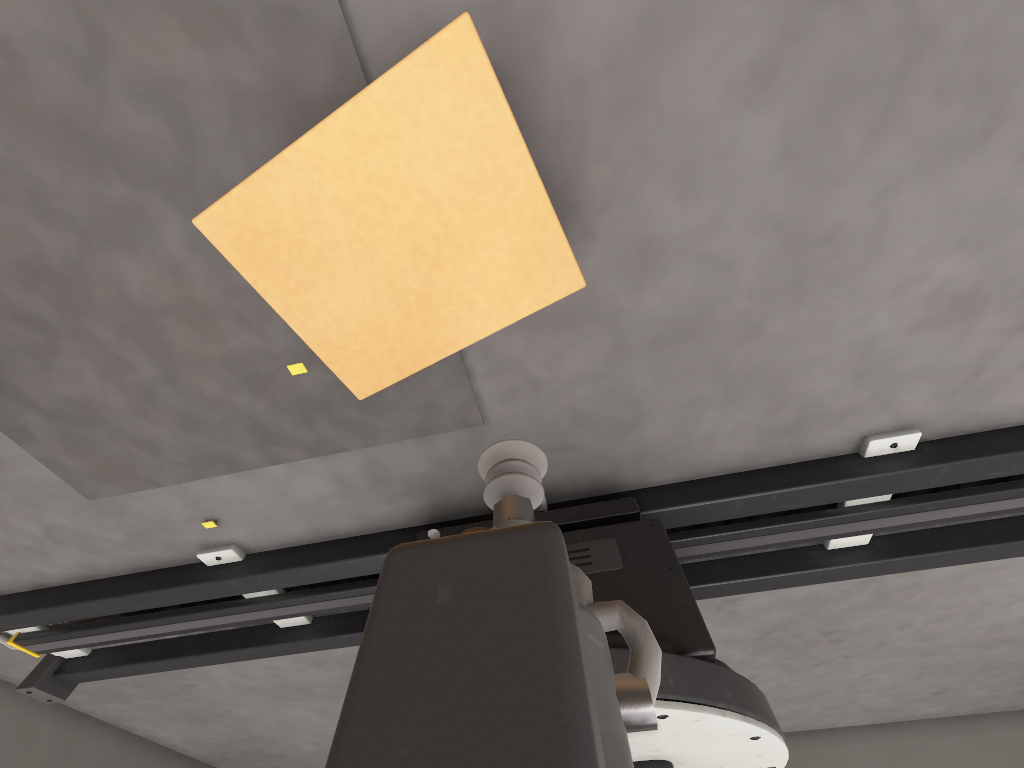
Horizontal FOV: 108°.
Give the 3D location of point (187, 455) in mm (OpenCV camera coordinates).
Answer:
(-393, 87, 450)

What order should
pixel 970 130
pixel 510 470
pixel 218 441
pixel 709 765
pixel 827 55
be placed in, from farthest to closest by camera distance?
pixel 218 441, pixel 709 765, pixel 970 130, pixel 827 55, pixel 510 470

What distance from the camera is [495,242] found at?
0.701 ft

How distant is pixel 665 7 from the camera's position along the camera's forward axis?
0.249m

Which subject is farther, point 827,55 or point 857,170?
point 857,170

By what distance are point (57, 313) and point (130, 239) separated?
0.123m

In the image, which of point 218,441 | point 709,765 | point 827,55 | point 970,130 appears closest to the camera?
point 827,55

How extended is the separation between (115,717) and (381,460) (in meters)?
1.179

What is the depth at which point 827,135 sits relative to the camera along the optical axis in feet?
0.952

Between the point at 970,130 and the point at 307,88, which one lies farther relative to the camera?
the point at 970,130

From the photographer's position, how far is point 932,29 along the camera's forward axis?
0.846ft

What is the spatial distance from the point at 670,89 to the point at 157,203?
41.2 cm

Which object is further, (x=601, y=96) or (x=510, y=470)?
(x=601, y=96)

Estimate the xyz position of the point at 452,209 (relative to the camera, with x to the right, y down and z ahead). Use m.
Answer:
(-0.033, -0.096, 0.204)

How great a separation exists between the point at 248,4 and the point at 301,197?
6.41 inches

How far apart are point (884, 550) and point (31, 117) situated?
1048 mm

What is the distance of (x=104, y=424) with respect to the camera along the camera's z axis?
42.2 centimetres

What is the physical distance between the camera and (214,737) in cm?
100.9

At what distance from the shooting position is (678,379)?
1.348 feet

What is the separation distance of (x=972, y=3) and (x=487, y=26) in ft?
1.078

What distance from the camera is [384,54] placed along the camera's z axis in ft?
0.849

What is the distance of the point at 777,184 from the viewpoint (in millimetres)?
308

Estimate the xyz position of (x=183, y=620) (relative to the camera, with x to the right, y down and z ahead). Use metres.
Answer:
(-0.547, 0.394, 0.618)
